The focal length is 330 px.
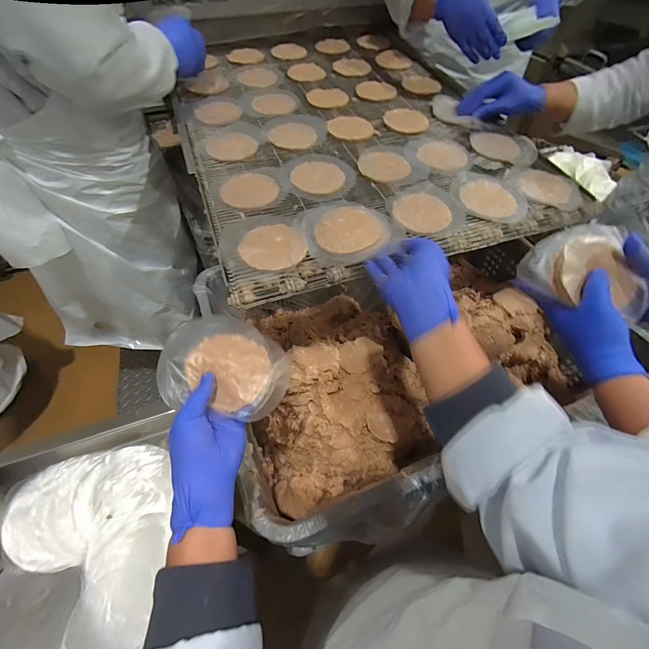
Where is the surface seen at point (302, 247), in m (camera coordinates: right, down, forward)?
(-0.029, -0.103, 0.439)

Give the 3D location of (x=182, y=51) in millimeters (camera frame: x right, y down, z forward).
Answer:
(-262, -503, 605)

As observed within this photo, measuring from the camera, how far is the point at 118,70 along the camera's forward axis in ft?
1.579

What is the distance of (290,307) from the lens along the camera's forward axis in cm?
82.6

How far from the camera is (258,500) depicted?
0.410m

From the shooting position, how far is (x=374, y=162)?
1.832ft

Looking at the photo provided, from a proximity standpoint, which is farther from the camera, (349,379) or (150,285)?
(150,285)

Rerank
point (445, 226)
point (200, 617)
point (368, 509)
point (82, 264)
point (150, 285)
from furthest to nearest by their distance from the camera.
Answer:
point (150, 285), point (82, 264), point (445, 226), point (368, 509), point (200, 617)

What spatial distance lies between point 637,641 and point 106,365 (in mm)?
1922

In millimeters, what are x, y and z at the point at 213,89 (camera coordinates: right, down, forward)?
(-239, -506, 707)

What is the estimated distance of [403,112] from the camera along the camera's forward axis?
66.2cm

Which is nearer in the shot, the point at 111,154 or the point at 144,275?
the point at 111,154

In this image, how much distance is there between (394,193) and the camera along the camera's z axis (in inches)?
20.68

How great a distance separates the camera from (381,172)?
21.48 inches

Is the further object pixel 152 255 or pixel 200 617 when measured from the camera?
pixel 152 255

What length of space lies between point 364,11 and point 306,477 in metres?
1.095

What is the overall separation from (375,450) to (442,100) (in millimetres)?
697

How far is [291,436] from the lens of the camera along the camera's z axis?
1.895ft

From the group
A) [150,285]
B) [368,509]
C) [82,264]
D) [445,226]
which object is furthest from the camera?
[150,285]

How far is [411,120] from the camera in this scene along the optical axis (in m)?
0.656

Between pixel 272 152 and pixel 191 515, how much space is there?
21.98 inches

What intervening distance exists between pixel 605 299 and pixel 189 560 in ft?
1.555

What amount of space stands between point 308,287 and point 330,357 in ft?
0.652
